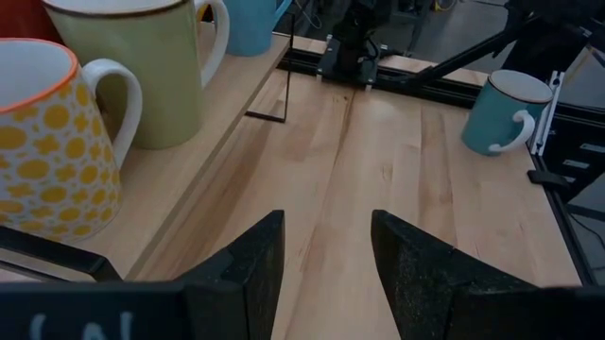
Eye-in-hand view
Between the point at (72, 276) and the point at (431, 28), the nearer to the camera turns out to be the point at (72, 276).
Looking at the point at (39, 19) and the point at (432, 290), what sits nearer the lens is the point at (432, 290).
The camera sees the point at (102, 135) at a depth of 0.18 meters.
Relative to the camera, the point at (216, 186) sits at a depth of 0.44 meters.
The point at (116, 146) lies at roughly 0.21 meters from the camera.
